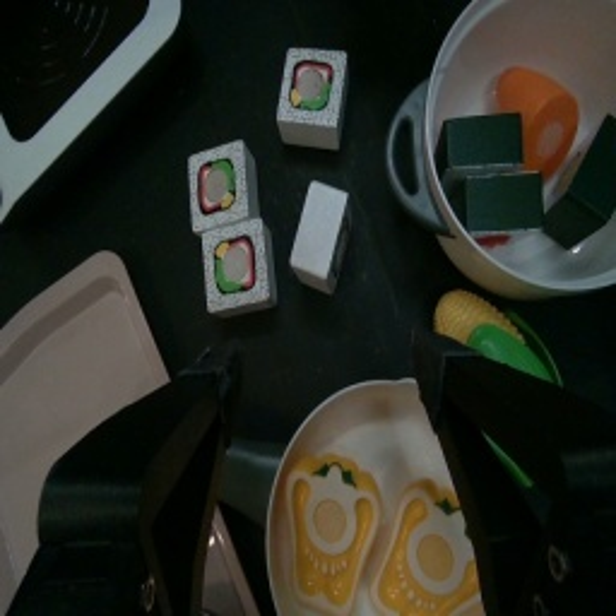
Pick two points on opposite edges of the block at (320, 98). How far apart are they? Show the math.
Physical size ~ 3.8 cm
Opposite edges: (281, 95), (346, 101)
Size in the image = sqrt((346 - 281)**2 + (101 - 95)**2) = 65 px
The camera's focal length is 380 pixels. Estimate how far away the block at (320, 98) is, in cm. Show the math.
Depth = focal length * physical size / size in the image = 380 * 3.8 / 65 = 22.2 cm
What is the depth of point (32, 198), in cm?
23.9
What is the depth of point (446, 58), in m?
0.179
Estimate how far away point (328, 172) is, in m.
0.234
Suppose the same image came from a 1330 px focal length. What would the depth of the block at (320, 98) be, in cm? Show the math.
Depth = focal length * physical size / size in the image = 1330 * 3.8 / 65 = 77.8 cm
